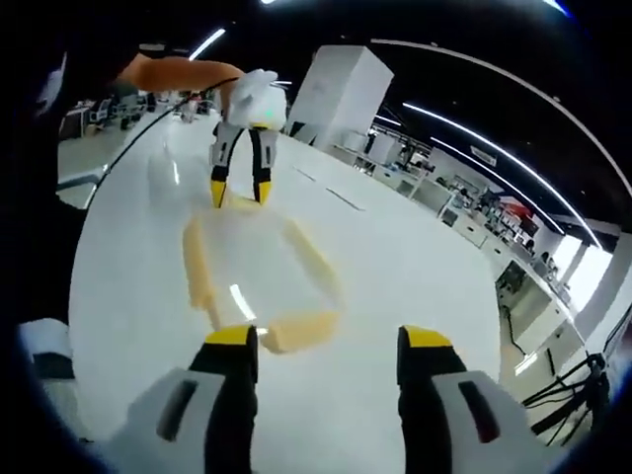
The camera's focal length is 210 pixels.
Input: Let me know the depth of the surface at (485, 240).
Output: ~68.6 inches
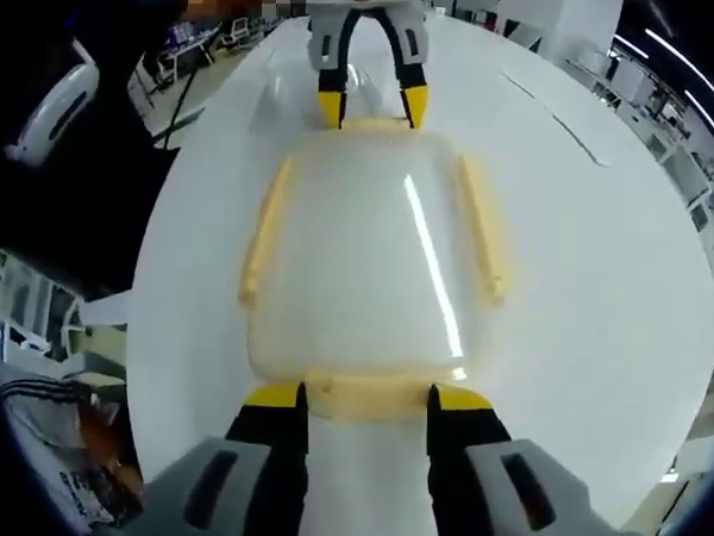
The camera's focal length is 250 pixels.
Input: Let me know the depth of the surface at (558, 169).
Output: ~7.8 inches
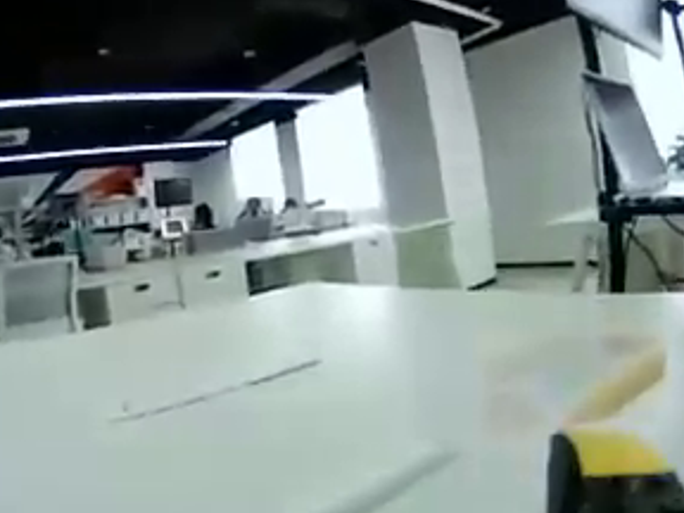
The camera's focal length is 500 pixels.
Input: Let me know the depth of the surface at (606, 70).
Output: ~160.6 inches
